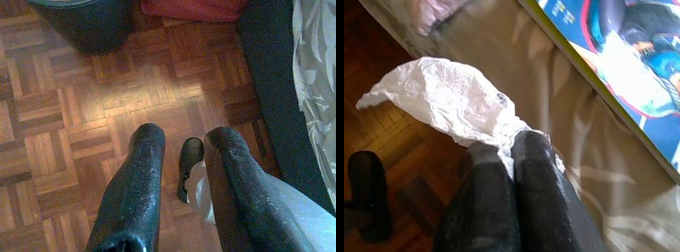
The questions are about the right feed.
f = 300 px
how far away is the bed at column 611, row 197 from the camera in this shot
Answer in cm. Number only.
25.5
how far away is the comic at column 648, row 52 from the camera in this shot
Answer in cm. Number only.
22.9
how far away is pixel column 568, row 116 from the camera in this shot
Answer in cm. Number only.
24.5
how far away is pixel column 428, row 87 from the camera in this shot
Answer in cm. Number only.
9.7
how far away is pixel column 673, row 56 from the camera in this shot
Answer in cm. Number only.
23.2
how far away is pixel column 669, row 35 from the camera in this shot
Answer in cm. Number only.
23.1
